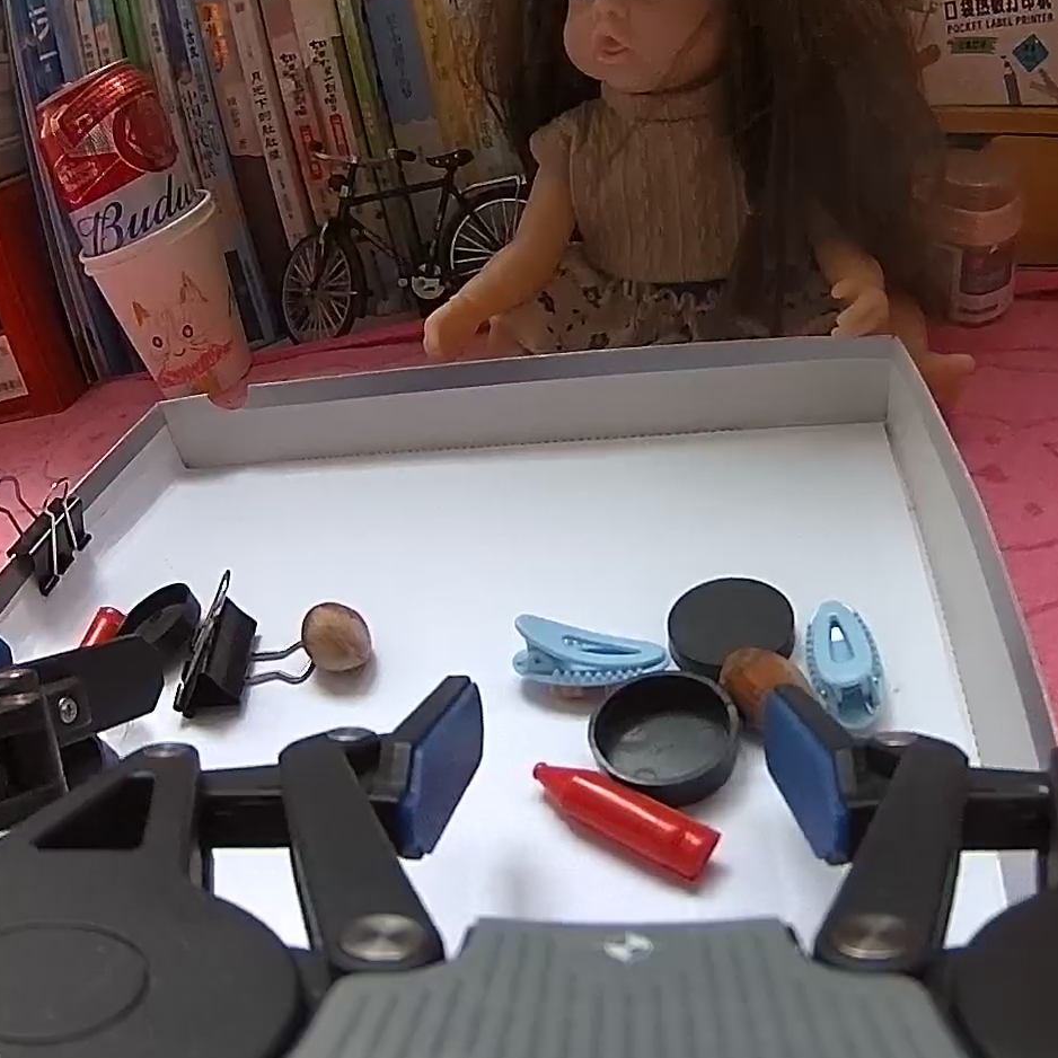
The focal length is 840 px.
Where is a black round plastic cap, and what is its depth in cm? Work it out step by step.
Position in the image: (720, 618)
Opposite edges: (669, 645), (791, 604)
Span in the image = sqrt((791 - 669)^2 + (645 - 604)^2) = 129 px
True span: about 3.4 cm
Distance from the camera = focal length * true span / span in the image = 840 * 3.4 / 129 = 22.1 cm
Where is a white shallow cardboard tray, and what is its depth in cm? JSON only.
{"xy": [450, 501], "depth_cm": 28.5}
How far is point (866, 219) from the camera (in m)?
0.305
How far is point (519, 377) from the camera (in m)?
0.298
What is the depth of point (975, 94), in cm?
35.3
